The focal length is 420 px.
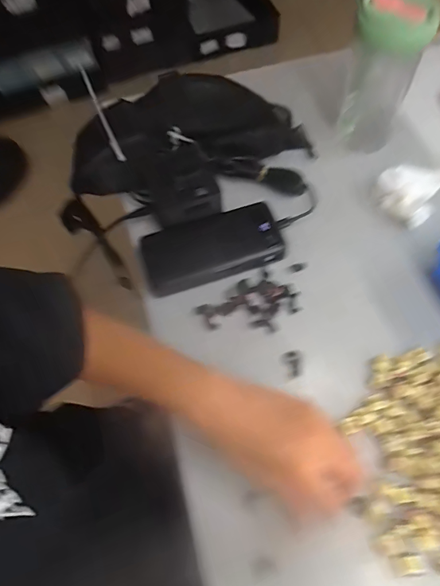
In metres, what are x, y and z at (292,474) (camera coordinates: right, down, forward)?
(0.052, 0.129, 0.302)

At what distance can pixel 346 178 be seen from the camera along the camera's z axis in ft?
1.699

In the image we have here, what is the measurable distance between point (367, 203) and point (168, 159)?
24.7cm

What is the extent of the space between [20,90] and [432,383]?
1862mm

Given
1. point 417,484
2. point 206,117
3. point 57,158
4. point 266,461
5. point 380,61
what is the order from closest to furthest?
point 266,461 < point 417,484 < point 380,61 < point 206,117 < point 57,158

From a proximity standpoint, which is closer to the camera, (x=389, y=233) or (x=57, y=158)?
(x=389, y=233)

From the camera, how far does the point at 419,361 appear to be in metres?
0.401

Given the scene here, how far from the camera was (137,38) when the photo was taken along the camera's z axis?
1774mm

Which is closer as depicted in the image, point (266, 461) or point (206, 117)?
point (266, 461)

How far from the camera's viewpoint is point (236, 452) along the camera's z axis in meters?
0.323

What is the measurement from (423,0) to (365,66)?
0.272 feet

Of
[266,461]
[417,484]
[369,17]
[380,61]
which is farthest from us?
[380,61]

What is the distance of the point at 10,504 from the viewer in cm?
25.2

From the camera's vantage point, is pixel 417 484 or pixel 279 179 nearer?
pixel 417 484

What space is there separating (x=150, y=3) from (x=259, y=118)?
53.68 inches

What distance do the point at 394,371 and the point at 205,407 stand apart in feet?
0.630

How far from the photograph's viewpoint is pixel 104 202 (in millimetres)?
551

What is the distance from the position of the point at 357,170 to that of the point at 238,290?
0.751 ft

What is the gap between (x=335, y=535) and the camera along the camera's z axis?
351 millimetres

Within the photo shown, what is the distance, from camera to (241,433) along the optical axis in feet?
1.049

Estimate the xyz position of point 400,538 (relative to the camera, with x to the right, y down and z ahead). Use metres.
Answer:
(0.147, 0.200, 0.343)

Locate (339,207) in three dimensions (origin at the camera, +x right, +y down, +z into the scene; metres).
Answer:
(0.144, -0.104, 0.498)

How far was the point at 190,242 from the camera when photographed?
0.481 metres
